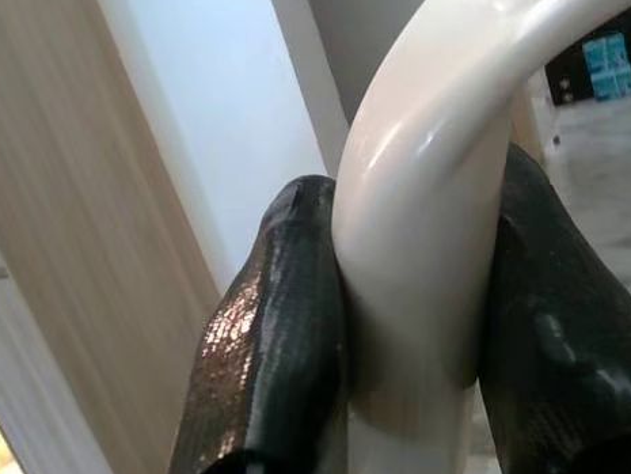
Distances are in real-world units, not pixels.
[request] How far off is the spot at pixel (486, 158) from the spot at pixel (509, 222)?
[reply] Around 1.4 centimeters
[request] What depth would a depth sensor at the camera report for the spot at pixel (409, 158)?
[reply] Around 5.7 centimeters
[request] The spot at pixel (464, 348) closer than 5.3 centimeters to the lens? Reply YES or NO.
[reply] NO
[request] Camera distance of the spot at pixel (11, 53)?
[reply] Around 96.5 centimeters
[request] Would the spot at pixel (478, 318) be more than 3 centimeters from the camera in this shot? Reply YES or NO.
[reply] YES
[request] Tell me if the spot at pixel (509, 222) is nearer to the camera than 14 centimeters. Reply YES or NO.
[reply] YES
